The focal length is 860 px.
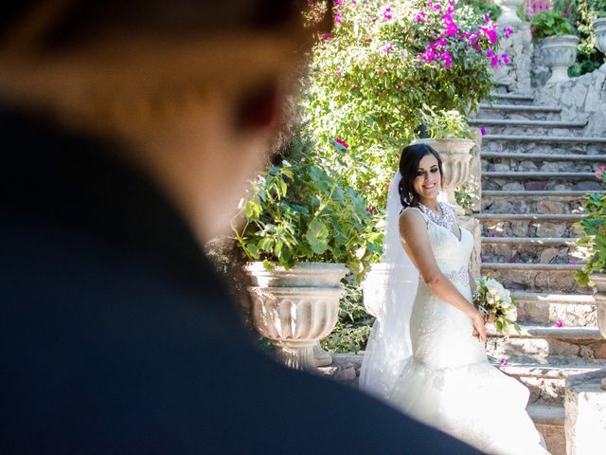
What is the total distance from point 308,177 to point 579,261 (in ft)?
11.7

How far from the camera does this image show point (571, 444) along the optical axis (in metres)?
3.67

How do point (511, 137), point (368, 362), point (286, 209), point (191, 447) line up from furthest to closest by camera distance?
point (511, 137) → point (368, 362) → point (286, 209) → point (191, 447)

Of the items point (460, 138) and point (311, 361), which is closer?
point (311, 361)

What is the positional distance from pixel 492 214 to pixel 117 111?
6652 millimetres

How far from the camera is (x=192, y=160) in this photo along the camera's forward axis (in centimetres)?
33

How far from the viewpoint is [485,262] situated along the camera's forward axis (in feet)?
21.2

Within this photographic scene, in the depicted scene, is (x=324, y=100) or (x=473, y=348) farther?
(x=324, y=100)

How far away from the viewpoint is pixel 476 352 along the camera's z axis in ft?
12.9

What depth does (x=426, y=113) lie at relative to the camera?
258 inches

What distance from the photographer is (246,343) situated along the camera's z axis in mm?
283

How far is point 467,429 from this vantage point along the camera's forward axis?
11.2 feet

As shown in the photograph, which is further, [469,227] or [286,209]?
[469,227]

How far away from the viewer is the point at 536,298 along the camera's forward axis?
5.69 metres

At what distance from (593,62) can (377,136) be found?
5508mm

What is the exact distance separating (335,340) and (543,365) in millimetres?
1276

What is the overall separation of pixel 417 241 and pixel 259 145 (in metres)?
3.43

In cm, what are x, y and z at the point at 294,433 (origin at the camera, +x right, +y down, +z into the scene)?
(0, 6, 26)

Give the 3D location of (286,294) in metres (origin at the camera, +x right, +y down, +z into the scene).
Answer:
(-0.07, 0.28, 3.56)

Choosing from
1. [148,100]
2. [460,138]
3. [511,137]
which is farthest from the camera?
[511,137]

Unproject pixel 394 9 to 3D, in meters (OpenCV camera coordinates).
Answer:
(0.70, -1.66, 6.54)

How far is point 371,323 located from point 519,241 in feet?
4.57

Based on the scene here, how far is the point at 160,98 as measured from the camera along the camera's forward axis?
32 cm
